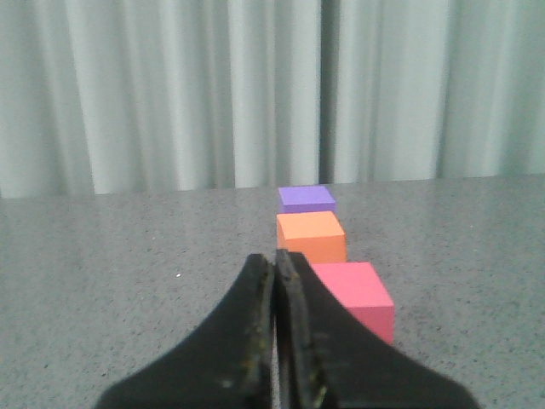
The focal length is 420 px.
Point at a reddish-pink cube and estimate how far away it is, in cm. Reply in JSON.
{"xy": [354, 283], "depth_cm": 32.1}
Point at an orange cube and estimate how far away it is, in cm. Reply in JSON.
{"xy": [315, 233], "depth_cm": 40.0}
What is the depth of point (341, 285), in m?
0.318
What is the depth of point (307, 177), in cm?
73.4
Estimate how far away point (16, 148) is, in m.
0.670
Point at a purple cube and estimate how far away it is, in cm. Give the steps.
Location: (298, 199)
Edge pixels: (279, 199), (334, 199)
Apparent span = 334 - 279 = 55 px
Real span ~ 6.4 cm
Depth = focal length * real span / apparent span = 420 * 6.4 / 55 = 48.9 cm
